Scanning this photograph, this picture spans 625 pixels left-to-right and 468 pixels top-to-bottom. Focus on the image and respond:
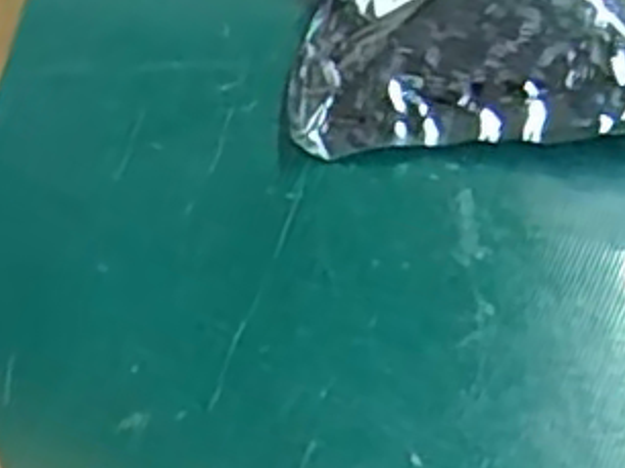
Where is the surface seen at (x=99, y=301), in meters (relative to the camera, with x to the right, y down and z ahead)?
(-0.069, 0.022, 0.370)

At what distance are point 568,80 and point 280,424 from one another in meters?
0.172

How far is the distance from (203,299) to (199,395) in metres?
0.040

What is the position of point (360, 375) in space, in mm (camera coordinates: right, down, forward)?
(14, 42, 339)

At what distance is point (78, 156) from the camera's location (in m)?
0.435

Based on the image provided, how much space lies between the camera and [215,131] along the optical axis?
17.12 inches

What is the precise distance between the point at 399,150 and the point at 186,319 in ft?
0.352

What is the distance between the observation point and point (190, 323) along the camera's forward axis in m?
0.358

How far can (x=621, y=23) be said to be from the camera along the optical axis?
42.1 cm

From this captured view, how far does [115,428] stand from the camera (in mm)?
330

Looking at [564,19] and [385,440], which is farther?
[564,19]

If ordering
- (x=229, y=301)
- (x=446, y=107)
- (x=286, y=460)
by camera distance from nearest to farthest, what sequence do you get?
(x=286, y=460)
(x=229, y=301)
(x=446, y=107)

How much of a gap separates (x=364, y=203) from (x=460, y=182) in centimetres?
3.5

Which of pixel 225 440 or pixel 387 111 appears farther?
pixel 387 111

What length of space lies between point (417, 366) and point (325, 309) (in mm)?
37

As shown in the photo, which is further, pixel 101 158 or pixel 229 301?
pixel 101 158

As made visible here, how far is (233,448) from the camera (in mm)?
322

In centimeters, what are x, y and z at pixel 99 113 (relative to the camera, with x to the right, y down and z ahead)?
(-8.4, -4.8, 45.2)

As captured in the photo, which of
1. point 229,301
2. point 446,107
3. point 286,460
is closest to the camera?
point 286,460

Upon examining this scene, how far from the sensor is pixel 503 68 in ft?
1.381

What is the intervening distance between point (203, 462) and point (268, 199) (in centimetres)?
11.5

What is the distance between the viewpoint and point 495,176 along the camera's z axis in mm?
405

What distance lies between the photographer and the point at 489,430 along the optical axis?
1.058 feet
